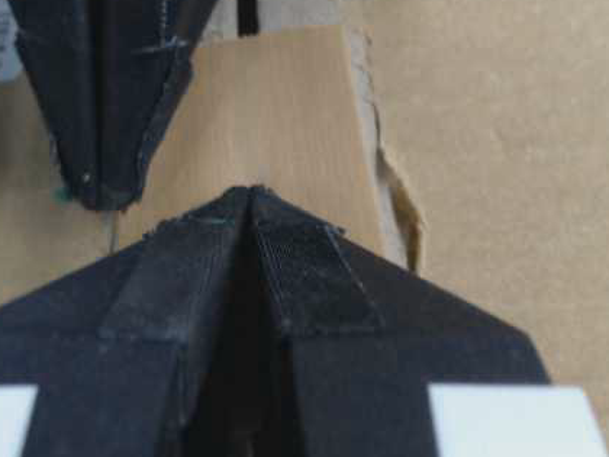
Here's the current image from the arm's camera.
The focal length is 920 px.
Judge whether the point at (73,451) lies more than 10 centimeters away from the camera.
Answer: nope
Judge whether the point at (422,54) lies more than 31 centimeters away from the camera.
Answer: nope
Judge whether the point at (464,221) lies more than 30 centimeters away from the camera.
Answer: nope
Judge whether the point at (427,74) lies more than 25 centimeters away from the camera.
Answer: nope
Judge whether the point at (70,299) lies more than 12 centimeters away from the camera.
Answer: nope
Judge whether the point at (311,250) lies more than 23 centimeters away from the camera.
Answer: nope
